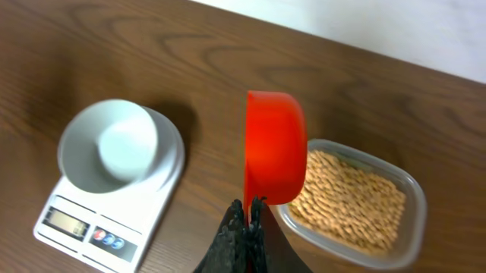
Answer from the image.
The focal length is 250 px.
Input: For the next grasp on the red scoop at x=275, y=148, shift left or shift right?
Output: right
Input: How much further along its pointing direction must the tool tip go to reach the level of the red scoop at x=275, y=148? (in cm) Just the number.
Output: 2.0
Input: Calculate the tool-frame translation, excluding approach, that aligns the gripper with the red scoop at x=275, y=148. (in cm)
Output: 1.5 right; 2.3 up
